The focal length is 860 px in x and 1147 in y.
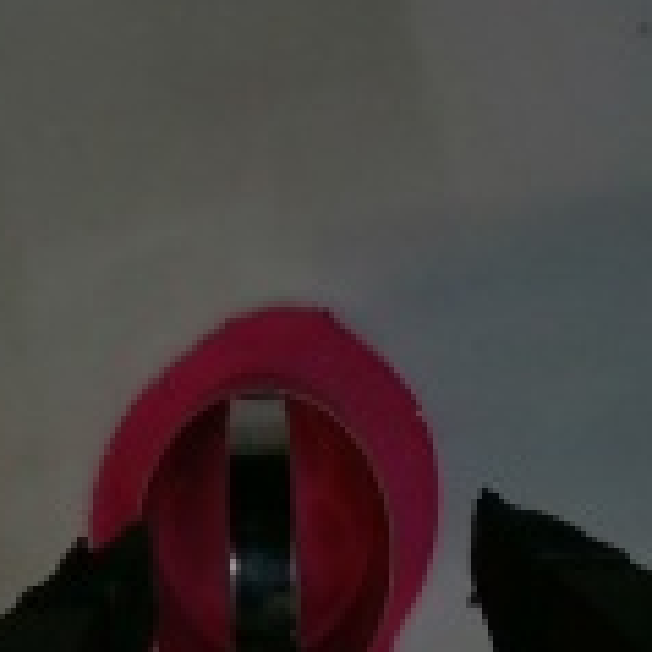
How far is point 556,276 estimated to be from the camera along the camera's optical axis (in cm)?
23.3

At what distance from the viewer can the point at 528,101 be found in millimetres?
231

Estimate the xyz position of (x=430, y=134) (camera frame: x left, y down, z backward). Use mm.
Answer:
(-26, -36, -228)

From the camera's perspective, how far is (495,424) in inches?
9.13

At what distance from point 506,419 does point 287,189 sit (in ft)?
0.24

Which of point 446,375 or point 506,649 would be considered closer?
point 506,649

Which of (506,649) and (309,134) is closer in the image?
(506,649)

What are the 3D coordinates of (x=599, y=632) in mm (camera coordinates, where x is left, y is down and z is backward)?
(-32, 27, -100)

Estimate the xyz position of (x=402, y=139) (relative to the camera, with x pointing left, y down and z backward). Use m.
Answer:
(-0.019, -0.035, -0.227)

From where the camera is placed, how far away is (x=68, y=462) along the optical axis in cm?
21.7

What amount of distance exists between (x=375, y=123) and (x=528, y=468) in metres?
0.08

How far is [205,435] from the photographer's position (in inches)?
8.48

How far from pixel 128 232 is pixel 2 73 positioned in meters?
0.04

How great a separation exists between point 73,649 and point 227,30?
0.15m

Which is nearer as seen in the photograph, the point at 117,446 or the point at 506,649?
the point at 506,649

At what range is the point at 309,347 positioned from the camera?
22.2cm

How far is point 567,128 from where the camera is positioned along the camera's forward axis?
23.2 centimetres

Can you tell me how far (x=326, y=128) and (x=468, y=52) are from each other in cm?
3.9

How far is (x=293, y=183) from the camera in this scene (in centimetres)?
22.3

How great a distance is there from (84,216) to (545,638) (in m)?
0.14

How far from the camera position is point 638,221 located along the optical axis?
23.6 centimetres
